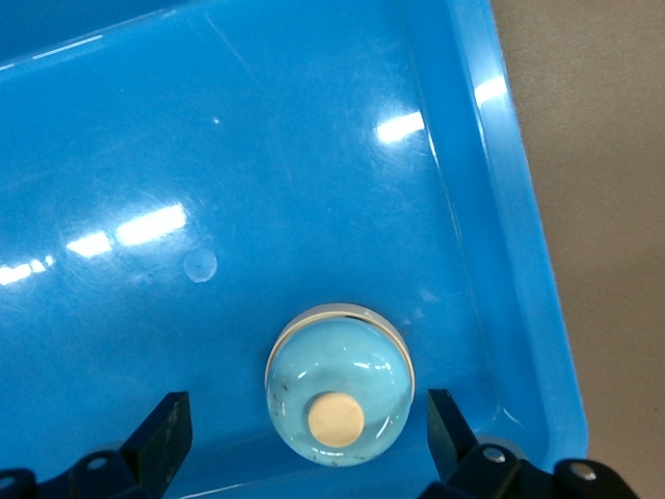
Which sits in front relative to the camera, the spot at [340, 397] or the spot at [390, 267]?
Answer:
The spot at [340, 397]
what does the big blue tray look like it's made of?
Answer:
shiny plastic
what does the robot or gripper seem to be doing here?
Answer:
reaching to grab a round lidded container
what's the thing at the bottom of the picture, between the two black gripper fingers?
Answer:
it's a round, light blue lidded pot or jar with a beige knob on top.
